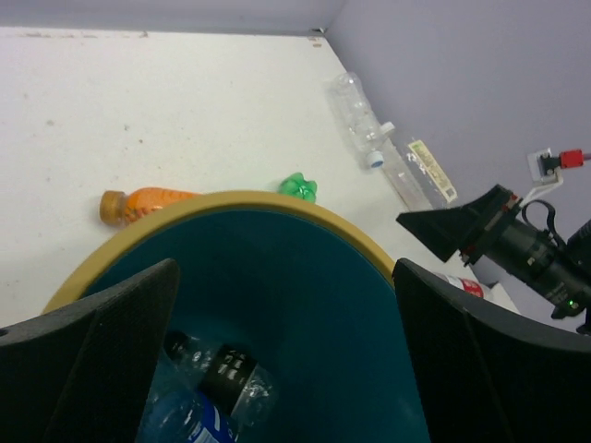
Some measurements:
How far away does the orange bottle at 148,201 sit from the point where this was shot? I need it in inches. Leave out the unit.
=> 16.4
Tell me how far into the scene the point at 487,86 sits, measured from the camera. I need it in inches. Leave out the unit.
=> 27.1
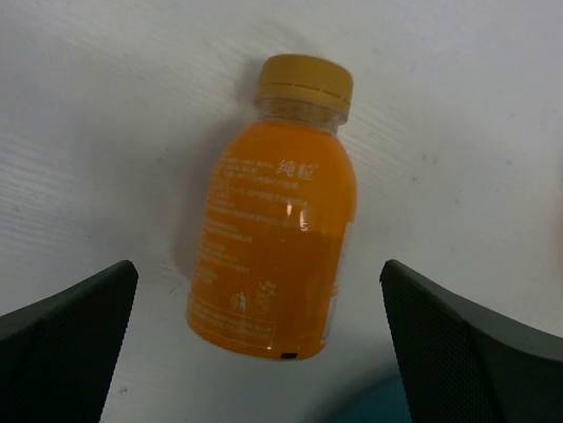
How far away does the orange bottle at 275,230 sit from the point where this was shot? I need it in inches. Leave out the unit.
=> 5.9
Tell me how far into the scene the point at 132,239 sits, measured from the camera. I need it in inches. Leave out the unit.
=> 7.6
